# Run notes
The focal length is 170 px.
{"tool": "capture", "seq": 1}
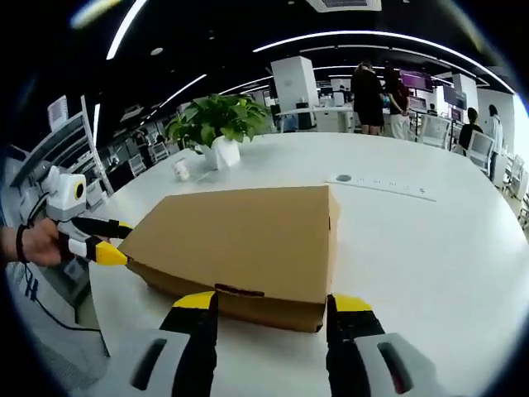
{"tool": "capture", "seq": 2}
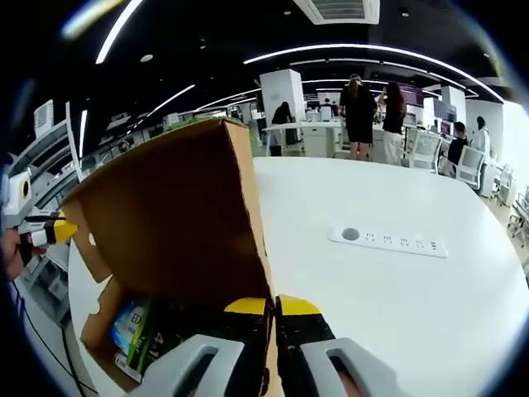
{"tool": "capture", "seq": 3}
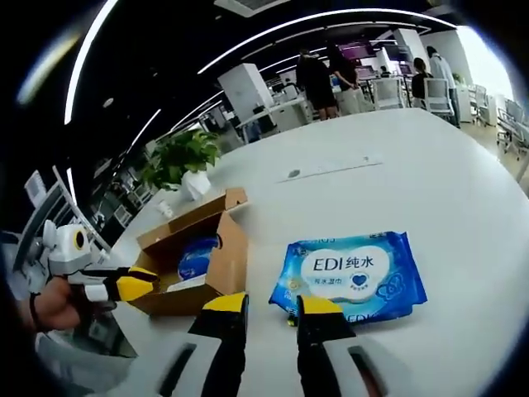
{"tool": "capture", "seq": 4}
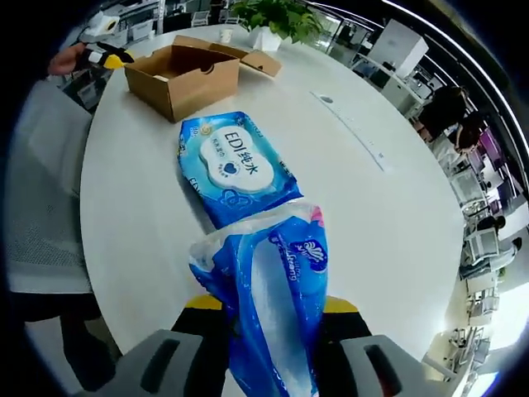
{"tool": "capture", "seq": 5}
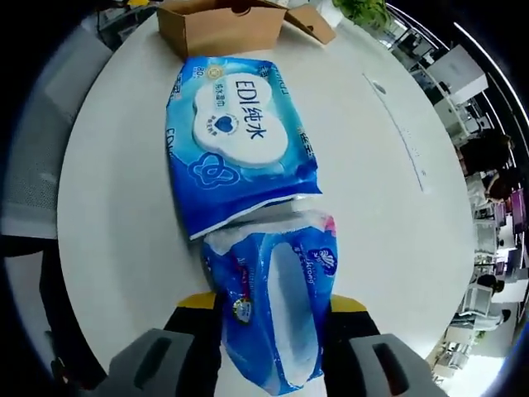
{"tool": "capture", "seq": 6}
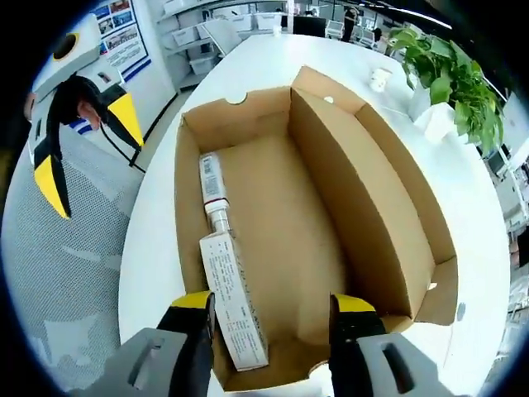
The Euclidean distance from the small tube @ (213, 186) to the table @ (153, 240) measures 121 mm.
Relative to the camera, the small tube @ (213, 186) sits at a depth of 199 mm.
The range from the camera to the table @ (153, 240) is 205 mm.
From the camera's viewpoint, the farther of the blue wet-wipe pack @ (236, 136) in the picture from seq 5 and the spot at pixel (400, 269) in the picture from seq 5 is the spot at pixel (400, 269) in the picture from seq 5.
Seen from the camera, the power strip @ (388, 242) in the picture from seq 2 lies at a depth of 311 mm.
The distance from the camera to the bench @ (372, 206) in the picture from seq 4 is 274 mm.
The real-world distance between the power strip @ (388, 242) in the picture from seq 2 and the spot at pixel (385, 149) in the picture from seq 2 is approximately 2403 mm.
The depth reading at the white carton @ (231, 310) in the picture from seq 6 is 118 mm.
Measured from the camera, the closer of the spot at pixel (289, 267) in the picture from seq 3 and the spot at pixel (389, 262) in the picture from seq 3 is the spot at pixel (389, 262) in the picture from seq 3.
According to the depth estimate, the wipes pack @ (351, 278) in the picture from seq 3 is 171 mm from the camera.
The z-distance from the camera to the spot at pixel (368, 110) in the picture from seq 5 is 227 mm.
